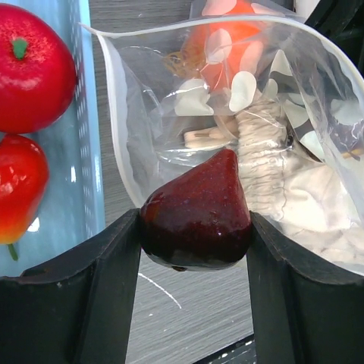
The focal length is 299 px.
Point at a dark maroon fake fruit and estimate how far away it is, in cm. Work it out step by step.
Location: (197, 216)
Edges: (140, 227), (246, 203)
Span in the image = √((246 - 140)² + (227 - 203)²) = 109 px
Actual span ≈ 4.7 cm
Distance from the camera = focal length × actual span / span in the image = 299 × 4.7 / 109 = 12.9 cm
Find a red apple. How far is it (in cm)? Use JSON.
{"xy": [10, 64], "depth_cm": 16.7}
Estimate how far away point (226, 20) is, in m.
0.215
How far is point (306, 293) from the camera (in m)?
0.064
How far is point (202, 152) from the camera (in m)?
0.293
